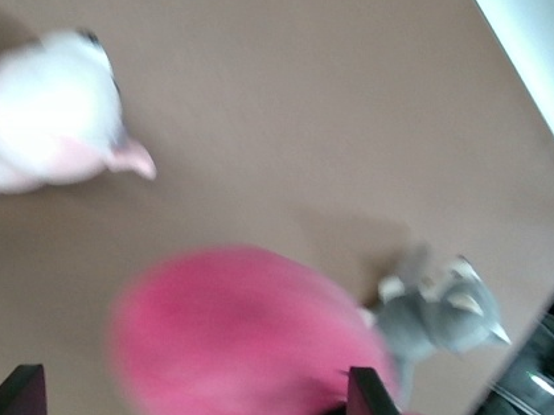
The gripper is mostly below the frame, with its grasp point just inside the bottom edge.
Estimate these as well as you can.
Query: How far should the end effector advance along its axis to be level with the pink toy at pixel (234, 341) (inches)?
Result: Approximately 1.8 in.
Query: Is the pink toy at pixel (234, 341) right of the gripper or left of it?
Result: Right.
